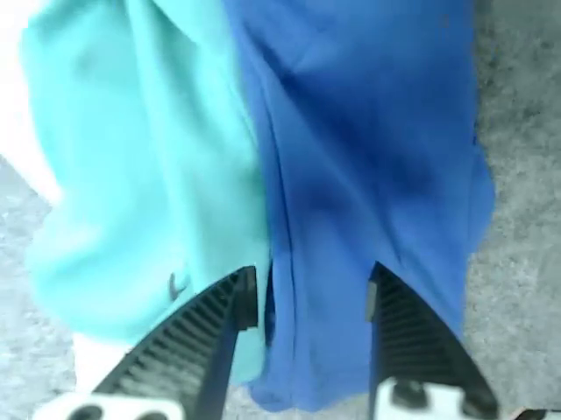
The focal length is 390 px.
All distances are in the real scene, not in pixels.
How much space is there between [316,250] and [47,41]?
0.10 metres

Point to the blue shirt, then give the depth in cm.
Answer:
[368, 157], 13.5 cm

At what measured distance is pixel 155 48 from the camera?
0.11 meters

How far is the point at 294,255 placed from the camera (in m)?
0.14

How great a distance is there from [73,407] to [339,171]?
92mm

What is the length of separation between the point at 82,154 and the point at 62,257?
0.05 metres

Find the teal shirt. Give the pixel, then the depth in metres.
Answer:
(132,149), 0.125 metres

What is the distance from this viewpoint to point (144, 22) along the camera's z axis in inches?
4.37

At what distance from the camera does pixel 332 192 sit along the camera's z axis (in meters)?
0.13

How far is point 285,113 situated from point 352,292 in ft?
0.26

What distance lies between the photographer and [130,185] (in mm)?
130

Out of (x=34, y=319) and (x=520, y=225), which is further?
(x=34, y=319)

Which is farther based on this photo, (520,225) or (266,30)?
(520,225)

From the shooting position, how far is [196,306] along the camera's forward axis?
108 mm

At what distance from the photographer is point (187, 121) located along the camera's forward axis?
0.12 meters

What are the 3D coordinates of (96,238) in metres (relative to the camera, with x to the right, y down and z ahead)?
(-0.065, 0.010, 0.140)

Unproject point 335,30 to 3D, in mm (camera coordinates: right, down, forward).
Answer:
(16, -52, 113)

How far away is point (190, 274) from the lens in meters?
0.13

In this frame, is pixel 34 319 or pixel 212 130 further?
pixel 34 319
